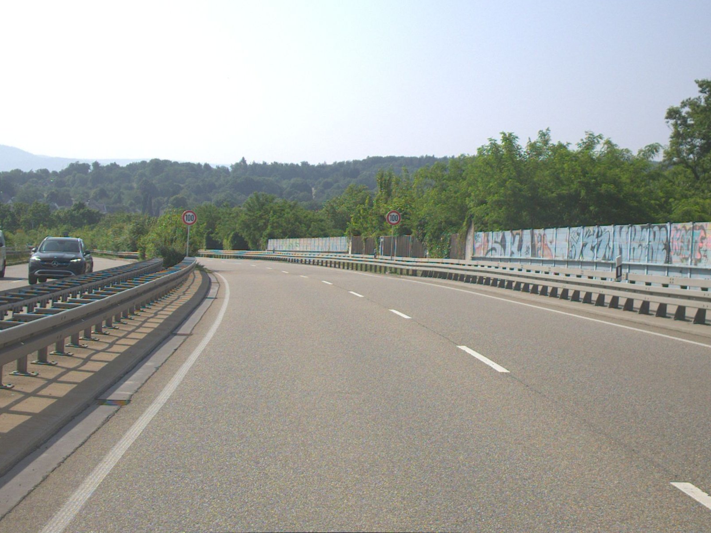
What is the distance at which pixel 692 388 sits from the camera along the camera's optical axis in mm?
16080

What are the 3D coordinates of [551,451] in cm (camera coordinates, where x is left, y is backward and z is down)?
(-143, -1117, 134)

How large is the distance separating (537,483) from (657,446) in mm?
2087

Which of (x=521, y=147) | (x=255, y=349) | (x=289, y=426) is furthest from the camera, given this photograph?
(x=521, y=147)

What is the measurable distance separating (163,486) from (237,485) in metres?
0.47

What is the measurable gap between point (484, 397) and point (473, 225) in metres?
61.5

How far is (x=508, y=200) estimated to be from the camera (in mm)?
64268

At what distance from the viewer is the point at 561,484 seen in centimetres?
976

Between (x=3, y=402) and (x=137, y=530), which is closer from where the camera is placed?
(x=137, y=530)

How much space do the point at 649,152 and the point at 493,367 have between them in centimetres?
5793

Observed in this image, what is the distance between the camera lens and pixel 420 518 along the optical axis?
848cm

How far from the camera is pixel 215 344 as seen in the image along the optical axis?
2185 centimetres

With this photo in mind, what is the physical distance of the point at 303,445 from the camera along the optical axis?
37.3 feet

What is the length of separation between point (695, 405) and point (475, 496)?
19.3ft

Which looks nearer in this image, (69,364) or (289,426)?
(289,426)

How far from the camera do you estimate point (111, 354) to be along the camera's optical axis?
60.8 ft

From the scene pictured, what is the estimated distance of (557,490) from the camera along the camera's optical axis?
371 inches

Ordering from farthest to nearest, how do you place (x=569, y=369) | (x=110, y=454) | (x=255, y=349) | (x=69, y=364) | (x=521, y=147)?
1. (x=521, y=147)
2. (x=255, y=349)
3. (x=569, y=369)
4. (x=69, y=364)
5. (x=110, y=454)

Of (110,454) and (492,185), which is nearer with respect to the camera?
(110,454)

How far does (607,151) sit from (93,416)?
53.9m

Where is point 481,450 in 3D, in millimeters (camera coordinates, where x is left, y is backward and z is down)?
(-929, -11202, 1339)

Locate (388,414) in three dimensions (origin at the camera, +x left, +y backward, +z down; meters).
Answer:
(-0.29, -13.44, 1.30)

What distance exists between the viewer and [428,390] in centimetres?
1552
